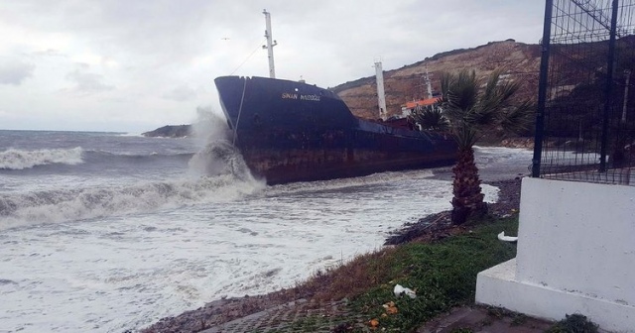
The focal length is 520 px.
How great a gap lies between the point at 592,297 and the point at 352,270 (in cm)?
313

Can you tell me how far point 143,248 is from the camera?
31.5 feet

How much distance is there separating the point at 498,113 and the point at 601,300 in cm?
471

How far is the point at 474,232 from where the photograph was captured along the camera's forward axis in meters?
8.00

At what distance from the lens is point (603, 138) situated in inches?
203

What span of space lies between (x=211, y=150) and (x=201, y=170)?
1.07m

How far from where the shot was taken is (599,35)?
16.4 ft

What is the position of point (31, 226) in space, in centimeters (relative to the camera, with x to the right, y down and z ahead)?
(-672, 141, 1216)

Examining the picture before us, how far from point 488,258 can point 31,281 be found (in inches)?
252

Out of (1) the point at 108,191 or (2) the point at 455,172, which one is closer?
(2) the point at 455,172

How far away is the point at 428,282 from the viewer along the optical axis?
5.30 m

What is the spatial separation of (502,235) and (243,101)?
13.9 meters

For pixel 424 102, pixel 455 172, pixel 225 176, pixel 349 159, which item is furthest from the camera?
pixel 424 102

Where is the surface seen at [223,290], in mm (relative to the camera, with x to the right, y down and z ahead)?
(-1280, 1700, 7074)

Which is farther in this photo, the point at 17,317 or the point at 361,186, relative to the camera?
the point at 361,186

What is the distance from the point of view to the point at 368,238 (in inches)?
394

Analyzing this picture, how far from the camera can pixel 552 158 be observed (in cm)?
482

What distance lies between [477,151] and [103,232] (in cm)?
3999

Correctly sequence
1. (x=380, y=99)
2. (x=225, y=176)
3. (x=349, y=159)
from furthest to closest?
1. (x=380, y=99)
2. (x=349, y=159)
3. (x=225, y=176)

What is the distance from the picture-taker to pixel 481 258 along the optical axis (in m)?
6.25

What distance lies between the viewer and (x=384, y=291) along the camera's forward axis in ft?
17.0

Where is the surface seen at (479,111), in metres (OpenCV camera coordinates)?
(2.62, -0.89, 8.38)

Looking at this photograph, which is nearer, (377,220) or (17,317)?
(17,317)
